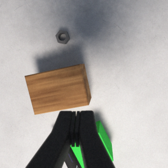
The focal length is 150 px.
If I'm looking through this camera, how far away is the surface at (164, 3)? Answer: It's roughly 7.4 inches from the lens.
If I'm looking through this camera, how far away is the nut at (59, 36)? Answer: It's roughly 8.0 inches from the lens.
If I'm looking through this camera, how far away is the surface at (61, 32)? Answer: It's roughly 7.9 inches from the lens.
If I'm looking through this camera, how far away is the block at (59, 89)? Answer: It's roughly 6.9 inches from the lens.
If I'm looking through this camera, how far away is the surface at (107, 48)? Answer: It's roughly 8.0 inches from the lens.
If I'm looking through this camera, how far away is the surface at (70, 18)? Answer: It's roughly 8.0 inches from the lens.
